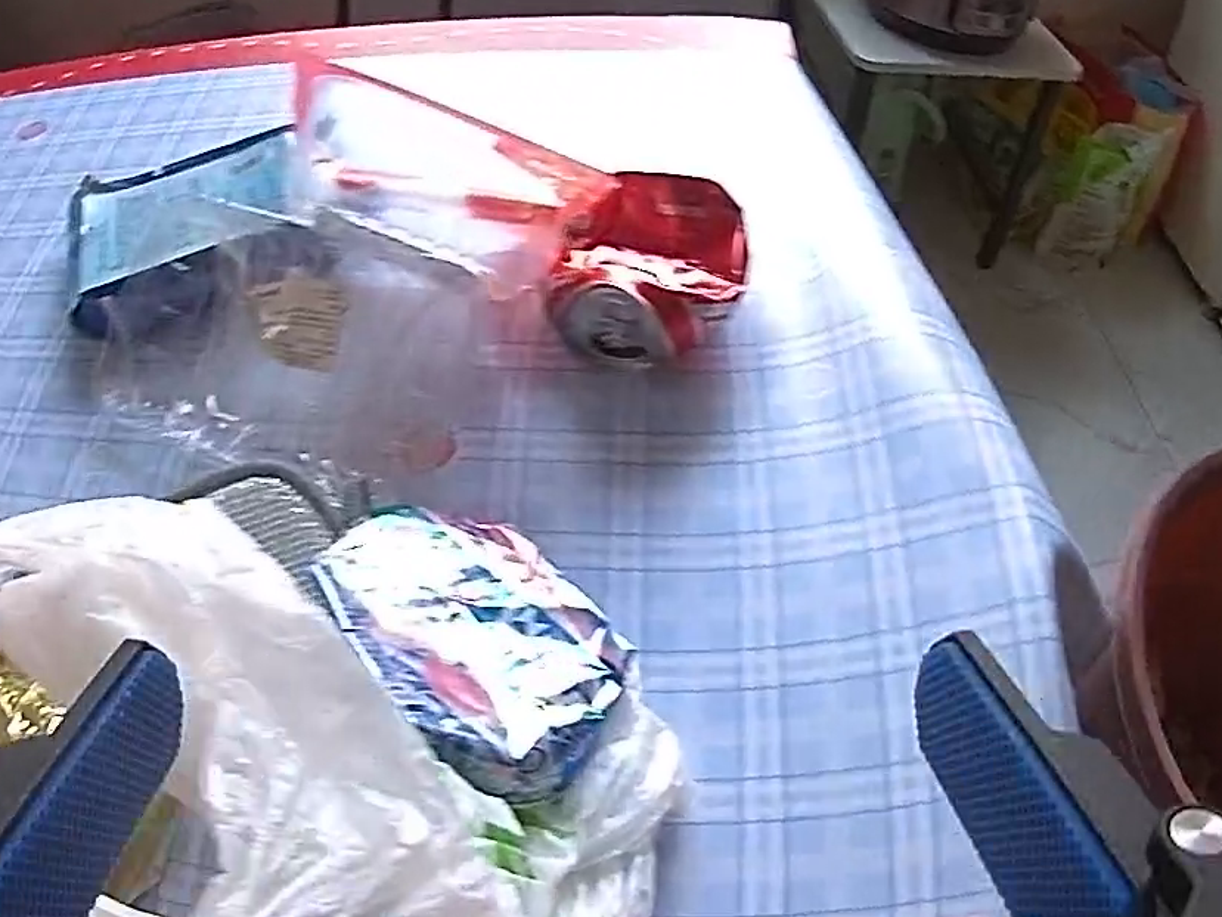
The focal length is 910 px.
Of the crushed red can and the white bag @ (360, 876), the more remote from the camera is the crushed red can.
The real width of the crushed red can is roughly 8.5 centimetres.
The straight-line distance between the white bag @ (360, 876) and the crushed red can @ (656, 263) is 31.1 centimetres.
